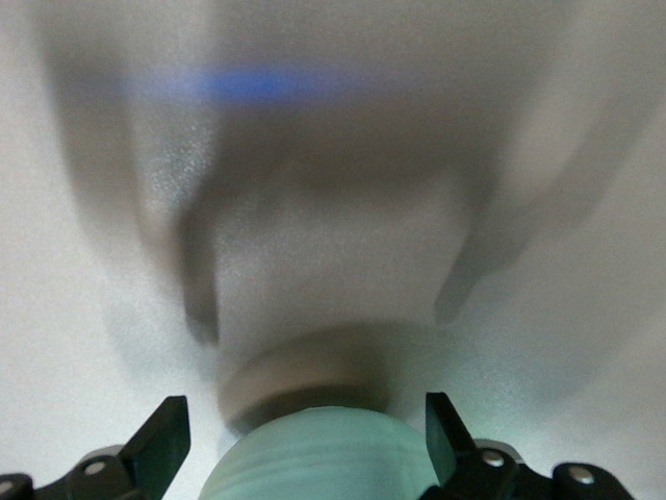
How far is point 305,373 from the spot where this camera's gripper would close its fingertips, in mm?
20

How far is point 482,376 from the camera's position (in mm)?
201

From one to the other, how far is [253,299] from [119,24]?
9.2cm

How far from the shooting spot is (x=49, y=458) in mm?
210

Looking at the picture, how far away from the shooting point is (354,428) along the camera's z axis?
0.168 metres

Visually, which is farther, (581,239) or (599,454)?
(599,454)

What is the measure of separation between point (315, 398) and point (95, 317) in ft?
0.346

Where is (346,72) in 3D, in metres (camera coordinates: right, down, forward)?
(0.003, -0.044, 0.099)

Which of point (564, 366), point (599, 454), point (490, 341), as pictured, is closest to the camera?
point (490, 341)

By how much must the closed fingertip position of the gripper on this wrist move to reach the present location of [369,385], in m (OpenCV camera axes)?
(0.028, 0.006, 0.032)

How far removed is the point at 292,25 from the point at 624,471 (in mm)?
399

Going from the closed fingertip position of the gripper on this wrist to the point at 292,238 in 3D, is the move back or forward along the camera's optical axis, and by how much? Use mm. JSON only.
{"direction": "back", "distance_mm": 33}

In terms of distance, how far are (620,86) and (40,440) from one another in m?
0.278

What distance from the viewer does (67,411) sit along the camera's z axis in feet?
0.602

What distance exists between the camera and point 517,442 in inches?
10.17

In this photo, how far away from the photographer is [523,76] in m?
0.104

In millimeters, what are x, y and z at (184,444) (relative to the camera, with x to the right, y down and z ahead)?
(-55, 70, 145)

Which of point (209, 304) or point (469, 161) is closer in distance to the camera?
point (469, 161)

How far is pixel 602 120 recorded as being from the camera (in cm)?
11.5

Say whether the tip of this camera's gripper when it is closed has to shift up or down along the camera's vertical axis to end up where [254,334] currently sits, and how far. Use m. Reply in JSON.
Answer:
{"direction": "up", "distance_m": 0.026}

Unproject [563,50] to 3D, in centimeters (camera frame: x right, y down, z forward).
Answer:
(5.8, -5.1, 10.1)

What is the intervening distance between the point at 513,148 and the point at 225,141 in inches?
3.25

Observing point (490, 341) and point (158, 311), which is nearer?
point (158, 311)

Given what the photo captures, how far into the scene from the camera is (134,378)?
172 millimetres

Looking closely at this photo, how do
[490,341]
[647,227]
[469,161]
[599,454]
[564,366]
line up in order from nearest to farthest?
1. [469,161]
2. [647,227]
3. [490,341]
4. [564,366]
5. [599,454]

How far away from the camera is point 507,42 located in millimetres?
98

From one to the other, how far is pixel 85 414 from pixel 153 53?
0.171 m
